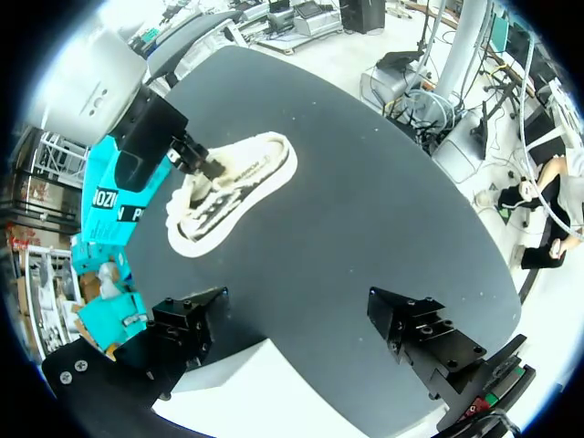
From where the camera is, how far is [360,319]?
9.51 inches

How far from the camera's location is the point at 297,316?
264 millimetres

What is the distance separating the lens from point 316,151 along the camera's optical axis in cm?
29.3

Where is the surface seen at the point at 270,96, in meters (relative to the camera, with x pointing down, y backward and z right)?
(-0.266, -0.335, -0.056)

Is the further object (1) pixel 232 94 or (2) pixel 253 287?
(1) pixel 232 94

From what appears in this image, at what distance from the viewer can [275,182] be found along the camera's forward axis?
0.923 feet

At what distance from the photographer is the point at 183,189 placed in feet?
0.822

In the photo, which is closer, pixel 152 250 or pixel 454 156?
pixel 152 250

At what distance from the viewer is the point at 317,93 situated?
0.310 m

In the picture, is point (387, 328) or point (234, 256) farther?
point (234, 256)

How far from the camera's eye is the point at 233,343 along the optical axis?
0.282 m

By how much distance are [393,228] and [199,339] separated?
0.260 metres

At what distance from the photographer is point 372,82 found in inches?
30.78

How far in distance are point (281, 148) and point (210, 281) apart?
253 millimetres

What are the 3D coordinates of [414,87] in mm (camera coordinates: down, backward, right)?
(-796, -751, 680)

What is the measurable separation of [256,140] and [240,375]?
315mm

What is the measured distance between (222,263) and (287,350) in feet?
0.594
